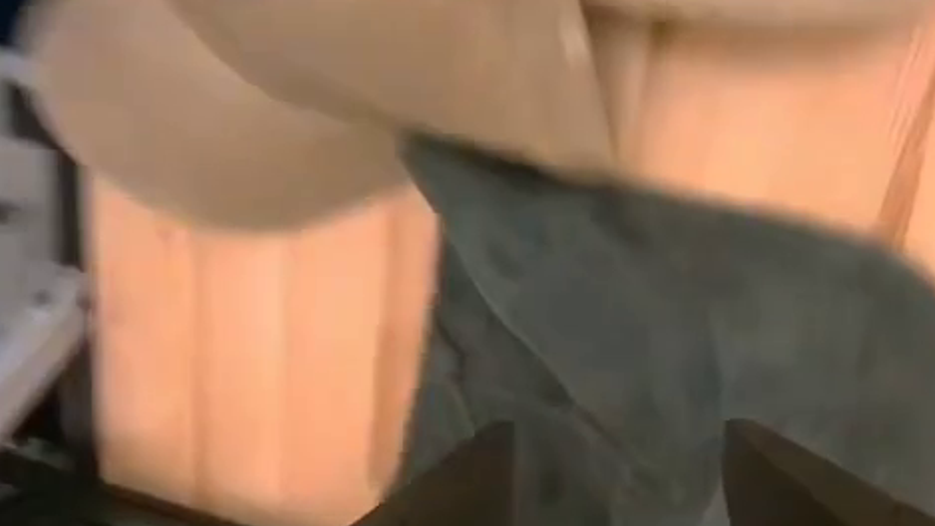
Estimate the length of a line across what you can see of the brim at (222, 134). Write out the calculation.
Actual span ≈ 14.6 cm
Edges: (29, 14), (342, 209)
Apparent span = √((342 − 29)² + (209 − 14)²) = 369 px
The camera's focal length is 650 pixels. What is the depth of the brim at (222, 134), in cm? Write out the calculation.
Distance from the camera = focal length × actual span ÷ apparent span = 650 × 14.6 ÷ 369 = 25.7 cm
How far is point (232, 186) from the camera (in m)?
0.266
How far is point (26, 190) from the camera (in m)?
0.293
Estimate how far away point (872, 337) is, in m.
0.205
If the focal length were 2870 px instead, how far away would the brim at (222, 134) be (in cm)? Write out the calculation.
Distance from the camera = focal length × actual span ÷ apparent span = 2870 × 14.6 ÷ 369 = 113.6 cm
